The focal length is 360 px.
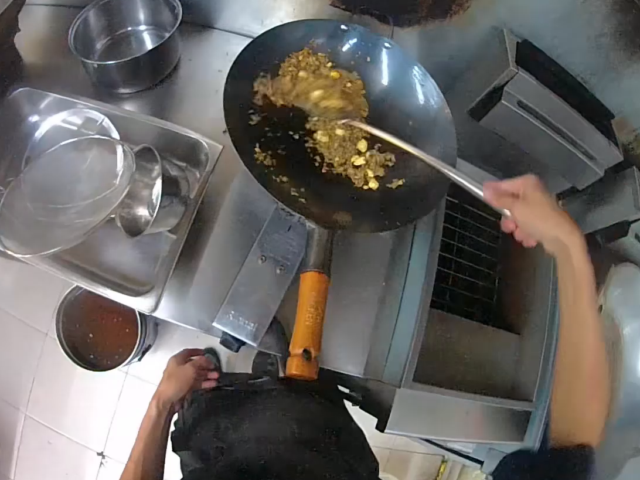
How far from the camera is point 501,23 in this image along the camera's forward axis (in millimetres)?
545

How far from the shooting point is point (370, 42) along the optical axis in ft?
1.98

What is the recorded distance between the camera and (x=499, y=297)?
94.6 centimetres

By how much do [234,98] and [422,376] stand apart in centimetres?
75.2

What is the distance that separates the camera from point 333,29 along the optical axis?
1.916 feet

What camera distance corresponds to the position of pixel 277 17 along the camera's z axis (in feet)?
2.32

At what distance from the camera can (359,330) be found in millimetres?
726

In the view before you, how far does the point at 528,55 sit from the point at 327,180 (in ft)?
1.55

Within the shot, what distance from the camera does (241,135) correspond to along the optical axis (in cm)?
52.0

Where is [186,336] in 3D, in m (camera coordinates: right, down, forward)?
(-0.561, 0.414, 1.426)

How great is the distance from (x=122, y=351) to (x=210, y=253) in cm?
53.9

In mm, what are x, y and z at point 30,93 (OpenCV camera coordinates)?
(-650, -344, 573)

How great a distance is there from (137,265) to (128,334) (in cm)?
49.9

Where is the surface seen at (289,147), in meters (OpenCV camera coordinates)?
(-0.048, -0.154, 0.586)

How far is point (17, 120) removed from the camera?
21.52 inches

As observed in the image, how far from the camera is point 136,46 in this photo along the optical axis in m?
0.69
